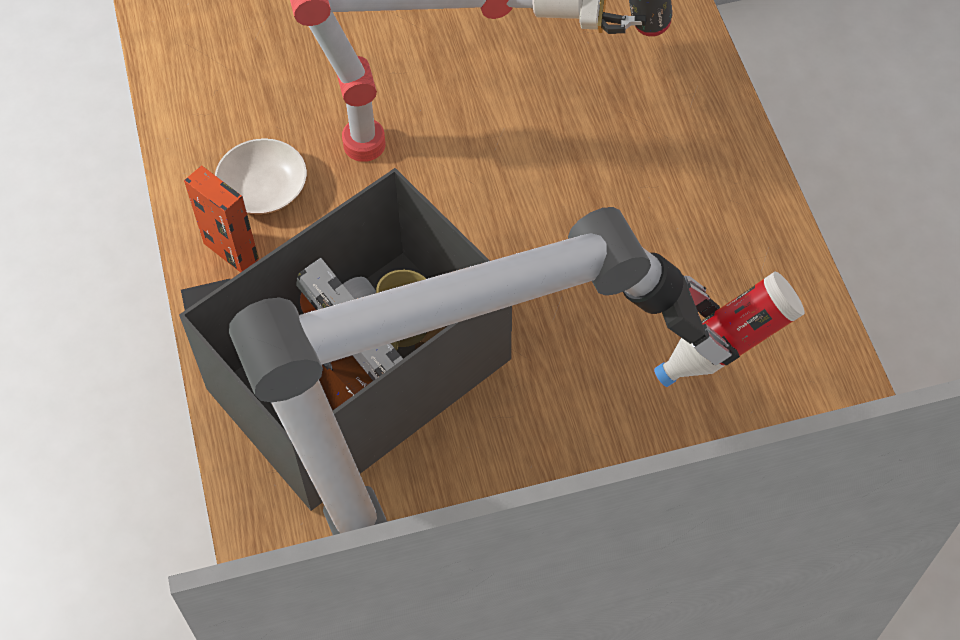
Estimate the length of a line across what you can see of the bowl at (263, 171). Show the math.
Actual size: about 13.2 cm
Edges: (239, 144), (290, 202)
Size in pixels = sqrt((290 - 239)^2 + (202 - 144)^2) = 77 px
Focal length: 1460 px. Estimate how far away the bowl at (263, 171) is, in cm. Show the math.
Depth = focal length * actual size / size in pixels = 1460 * 13.2 / 77 = 250.3 cm
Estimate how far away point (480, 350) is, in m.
2.113
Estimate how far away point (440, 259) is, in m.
2.189
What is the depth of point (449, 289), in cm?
155.8
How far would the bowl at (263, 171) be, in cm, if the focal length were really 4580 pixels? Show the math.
Depth = focal length * actual size / size in pixels = 4580 * 13.2 / 77 = 785.1 cm
